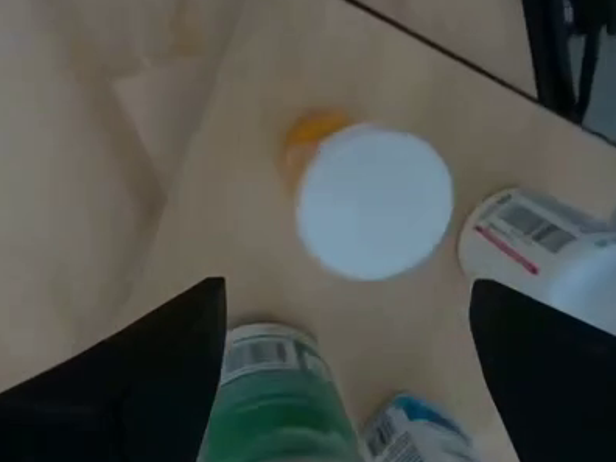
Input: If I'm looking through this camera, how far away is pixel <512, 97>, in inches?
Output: ~8.1 in.
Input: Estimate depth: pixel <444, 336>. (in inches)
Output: ~9.7 in.
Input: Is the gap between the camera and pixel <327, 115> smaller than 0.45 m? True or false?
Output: True.
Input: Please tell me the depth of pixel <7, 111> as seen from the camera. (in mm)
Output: ~213 mm.
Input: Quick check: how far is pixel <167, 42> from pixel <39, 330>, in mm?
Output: ~154 mm.
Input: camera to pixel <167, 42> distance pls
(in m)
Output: ~0.215 m.
